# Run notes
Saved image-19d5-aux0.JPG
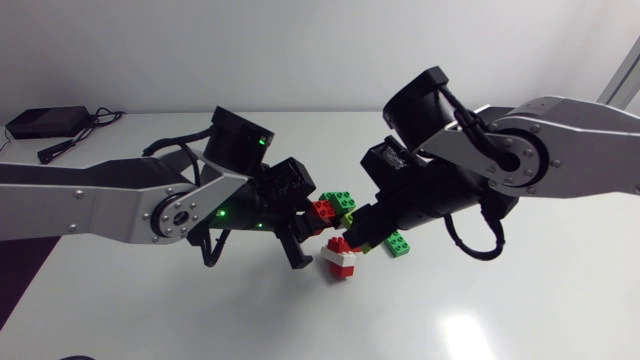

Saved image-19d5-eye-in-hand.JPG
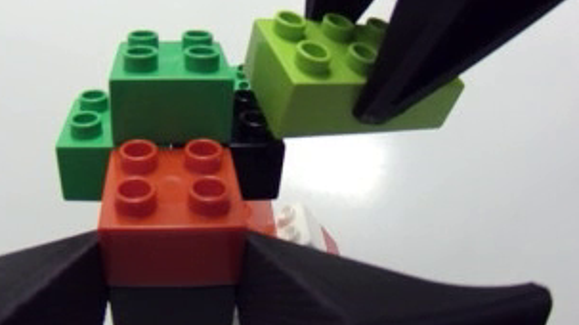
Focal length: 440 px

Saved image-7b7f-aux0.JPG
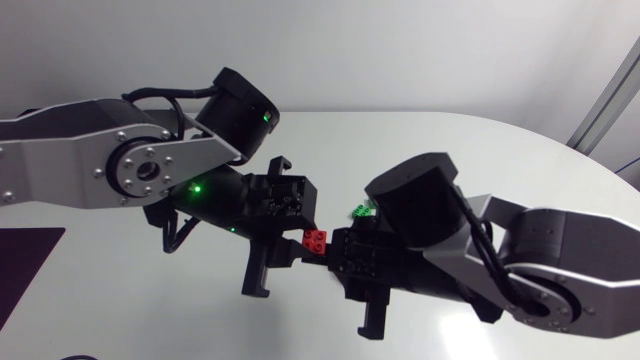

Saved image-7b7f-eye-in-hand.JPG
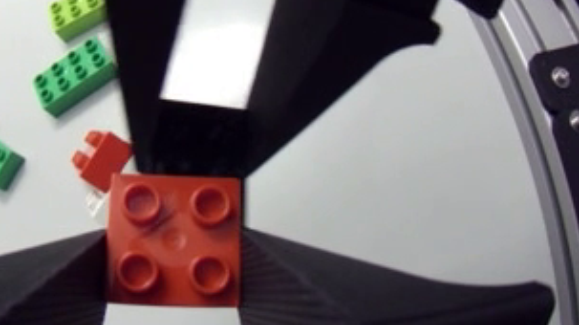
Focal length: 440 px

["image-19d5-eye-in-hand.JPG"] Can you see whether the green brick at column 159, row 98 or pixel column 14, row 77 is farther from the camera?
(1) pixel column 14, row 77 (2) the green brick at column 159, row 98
(1) pixel column 14, row 77
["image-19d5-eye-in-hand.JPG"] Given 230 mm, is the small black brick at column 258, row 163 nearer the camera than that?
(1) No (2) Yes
(2) Yes
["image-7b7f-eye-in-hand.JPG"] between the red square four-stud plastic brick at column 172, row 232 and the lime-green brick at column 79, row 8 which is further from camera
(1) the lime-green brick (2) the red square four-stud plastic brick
(1) the lime-green brick
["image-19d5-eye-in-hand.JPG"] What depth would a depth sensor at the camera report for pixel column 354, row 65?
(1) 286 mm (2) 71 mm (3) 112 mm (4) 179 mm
(3) 112 mm
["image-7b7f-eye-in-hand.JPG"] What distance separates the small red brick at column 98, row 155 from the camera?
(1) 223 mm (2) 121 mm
(1) 223 mm
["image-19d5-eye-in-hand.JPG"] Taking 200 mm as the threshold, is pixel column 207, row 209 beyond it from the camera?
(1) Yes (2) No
(2) No
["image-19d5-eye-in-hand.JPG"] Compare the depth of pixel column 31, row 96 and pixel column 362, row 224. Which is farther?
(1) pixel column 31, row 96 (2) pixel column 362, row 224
(1) pixel column 31, row 96
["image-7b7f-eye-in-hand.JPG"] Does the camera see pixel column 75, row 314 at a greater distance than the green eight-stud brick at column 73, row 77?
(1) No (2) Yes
(1) No
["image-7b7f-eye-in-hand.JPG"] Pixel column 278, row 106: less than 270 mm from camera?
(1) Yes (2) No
(1) Yes
